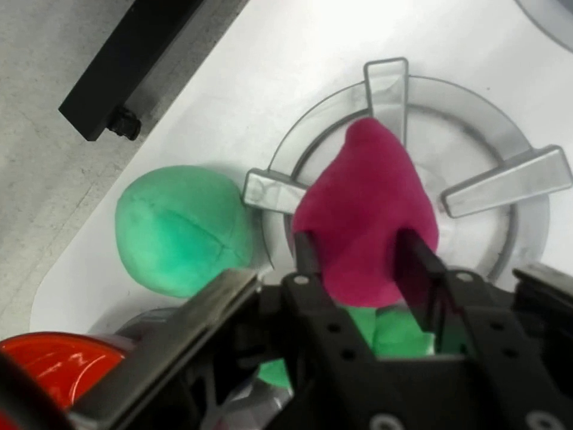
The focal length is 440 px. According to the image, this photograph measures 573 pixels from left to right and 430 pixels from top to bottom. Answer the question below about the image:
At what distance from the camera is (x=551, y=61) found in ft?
0.634

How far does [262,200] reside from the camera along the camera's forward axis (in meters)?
0.209

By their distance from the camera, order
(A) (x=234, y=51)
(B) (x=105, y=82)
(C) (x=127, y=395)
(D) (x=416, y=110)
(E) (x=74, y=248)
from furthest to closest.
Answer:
1. (B) (x=105, y=82)
2. (E) (x=74, y=248)
3. (A) (x=234, y=51)
4. (D) (x=416, y=110)
5. (C) (x=127, y=395)

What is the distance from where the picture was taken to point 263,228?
229 millimetres

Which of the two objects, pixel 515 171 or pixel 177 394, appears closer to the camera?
pixel 177 394

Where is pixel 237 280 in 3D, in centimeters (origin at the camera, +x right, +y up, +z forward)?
(-1.4, -1.9, 12.6)

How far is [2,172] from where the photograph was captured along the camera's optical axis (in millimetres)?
827

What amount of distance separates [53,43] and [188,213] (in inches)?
29.11

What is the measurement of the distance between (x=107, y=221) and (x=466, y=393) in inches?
9.34

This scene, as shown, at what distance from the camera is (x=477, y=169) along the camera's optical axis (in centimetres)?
19.9

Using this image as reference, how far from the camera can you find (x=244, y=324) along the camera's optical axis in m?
0.099

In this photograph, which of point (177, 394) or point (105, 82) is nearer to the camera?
point (177, 394)

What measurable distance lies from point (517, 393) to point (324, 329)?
1.47 inches

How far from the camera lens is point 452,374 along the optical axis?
9.3 centimetres

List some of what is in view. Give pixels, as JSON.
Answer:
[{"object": "bowl", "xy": [53, 364]}]

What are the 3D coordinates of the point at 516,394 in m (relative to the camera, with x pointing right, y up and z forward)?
(0.040, -0.031, 0.076)

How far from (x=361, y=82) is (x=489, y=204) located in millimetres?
79

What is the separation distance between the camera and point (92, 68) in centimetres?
67.0
